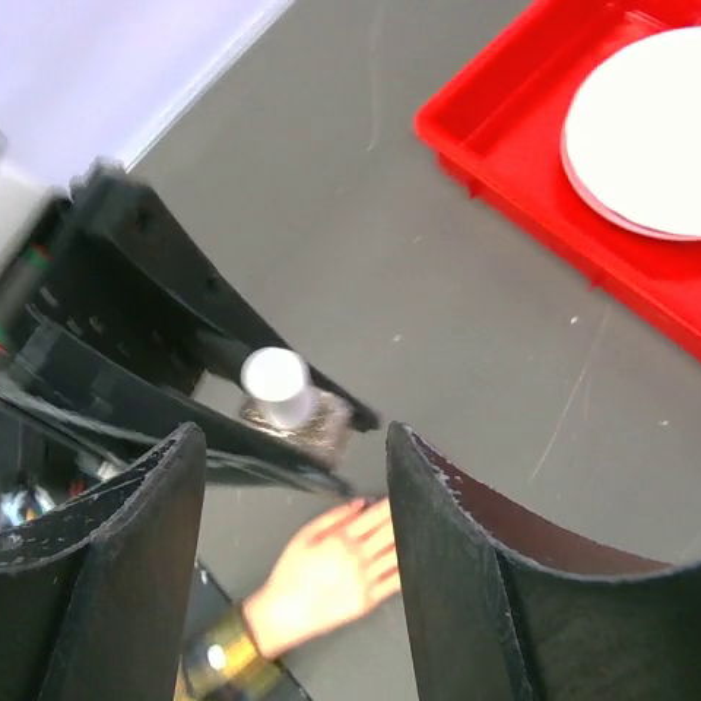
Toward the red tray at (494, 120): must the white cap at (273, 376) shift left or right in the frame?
right

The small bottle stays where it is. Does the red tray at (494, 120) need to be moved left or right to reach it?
left

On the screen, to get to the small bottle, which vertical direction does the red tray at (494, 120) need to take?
down

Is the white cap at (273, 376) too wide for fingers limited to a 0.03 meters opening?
no

